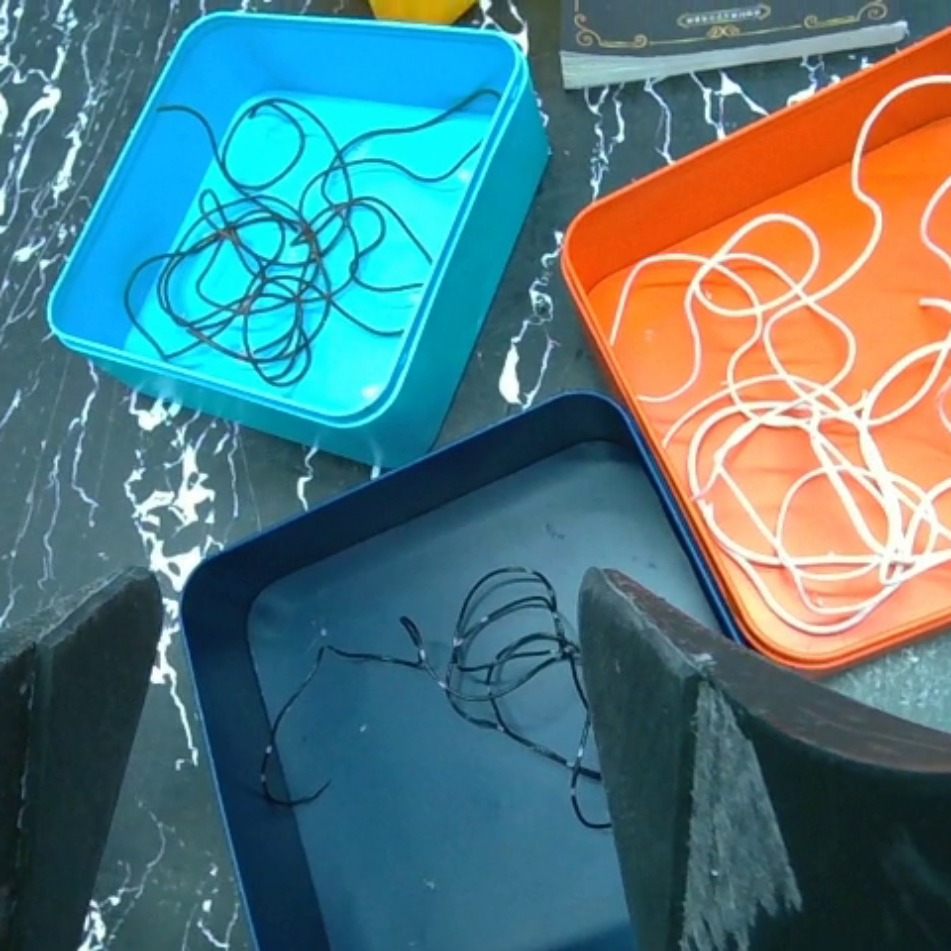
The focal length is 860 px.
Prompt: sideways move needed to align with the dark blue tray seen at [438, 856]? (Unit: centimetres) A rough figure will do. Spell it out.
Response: two centimetres right

